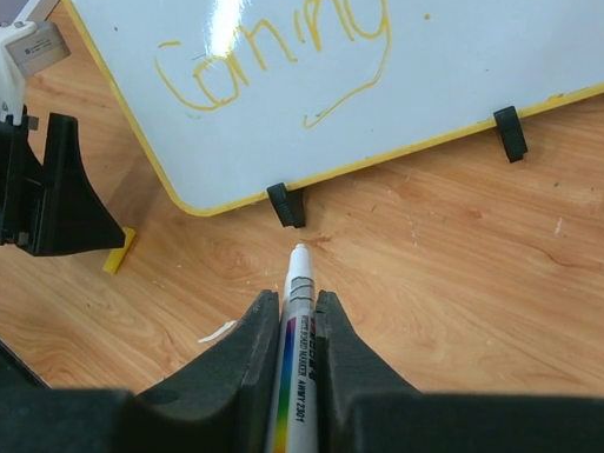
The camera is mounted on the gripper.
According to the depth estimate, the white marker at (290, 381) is 4 in from the camera.
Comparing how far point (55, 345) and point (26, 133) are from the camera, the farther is point (55, 345).
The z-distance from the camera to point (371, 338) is 13 in.
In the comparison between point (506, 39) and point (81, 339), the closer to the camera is point (506, 39).
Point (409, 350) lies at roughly 12 in from the camera.
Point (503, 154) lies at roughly 13 in from the camera.
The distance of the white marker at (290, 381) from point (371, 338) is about 9 in.
